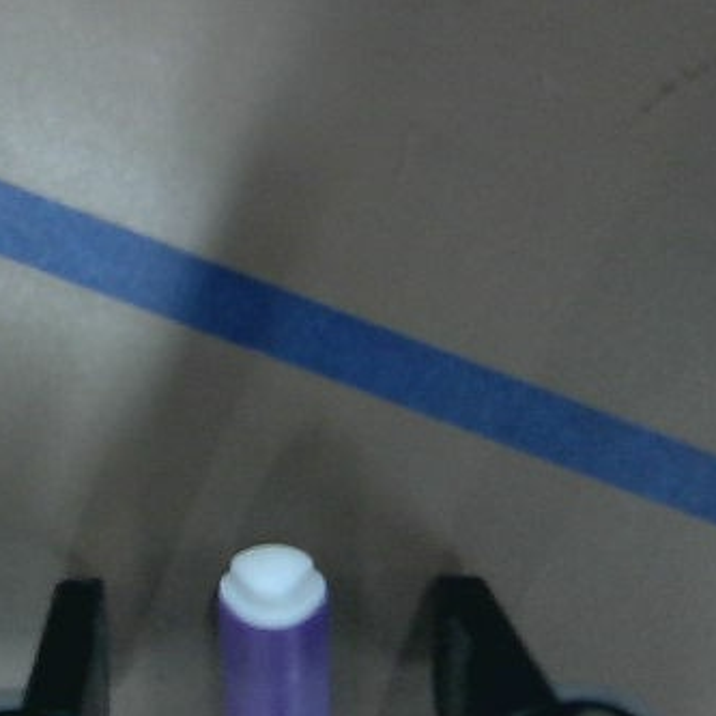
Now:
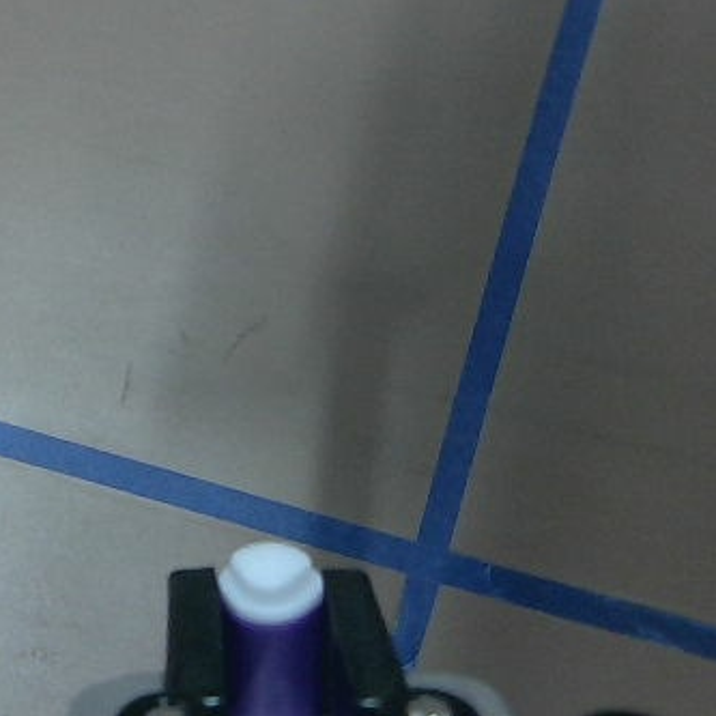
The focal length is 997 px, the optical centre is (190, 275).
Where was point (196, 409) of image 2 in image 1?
[536, 237]
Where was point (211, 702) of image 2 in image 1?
on the gripper
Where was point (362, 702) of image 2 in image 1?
on the gripper
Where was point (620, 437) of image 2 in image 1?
out of view
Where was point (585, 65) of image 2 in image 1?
out of view
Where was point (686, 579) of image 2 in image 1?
out of view
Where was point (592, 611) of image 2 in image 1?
out of view
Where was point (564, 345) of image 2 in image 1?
out of view
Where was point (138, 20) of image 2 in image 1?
out of view
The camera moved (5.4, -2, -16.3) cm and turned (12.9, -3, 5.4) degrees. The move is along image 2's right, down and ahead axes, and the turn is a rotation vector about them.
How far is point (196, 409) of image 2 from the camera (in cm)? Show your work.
In image 1: (536, 237)
Lens distortion: small
Without the rotation = (536, 237) rotated by (-12.9, 3, -5.4) degrees = (606, 428)
Shift in x = 606 - 196 = 410 px
Pixels from centre = 606 - 190 = 416 px
Depth = (focal length * move right - pixels from centre * move ahead) / shift = (997 * 5.4 - 416 * (-16.3)) / 410 = (5383.8 - (-6780.8)) / 410 = 12164.6 / 410 = 29.7 cm
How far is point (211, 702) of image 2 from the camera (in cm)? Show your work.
In image 1: it moves with the camera, so can't triangulate
Estimated depth: about 11.7 cm
